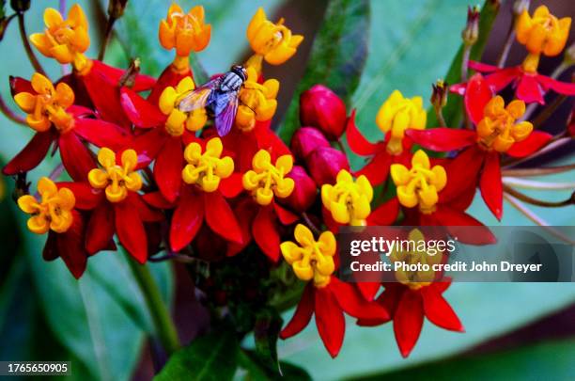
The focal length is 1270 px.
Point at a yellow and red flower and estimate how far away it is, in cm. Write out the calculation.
Position in the image: (484, 142)
Opposite edges: (450, 197), (503, 101)
Size in pixels = √((503 - 450)² + (197 - 101)²) = 110 px
Physical size ≈ 1.3 cm
Depth = focal length · physical size / size in pixels = 1270 · 1.3 / 110 = 15.0 cm
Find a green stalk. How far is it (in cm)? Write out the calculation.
Position in the image: (156, 307)
Opposite edges: (131, 258), (175, 351)
Size in pixels = √((175 - 131)² + (351 - 258)²) = 103 px
Physical size ≈ 1.4 cm
Depth = focal length · physical size / size in pixels = 1270 · 1.4 / 103 = 17.3 cm
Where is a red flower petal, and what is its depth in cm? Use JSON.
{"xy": [329, 320], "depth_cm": 14.6}
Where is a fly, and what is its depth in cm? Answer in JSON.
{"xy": [218, 98], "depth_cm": 14.6}
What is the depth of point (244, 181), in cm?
14.3
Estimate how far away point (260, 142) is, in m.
0.148
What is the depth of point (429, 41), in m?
0.198
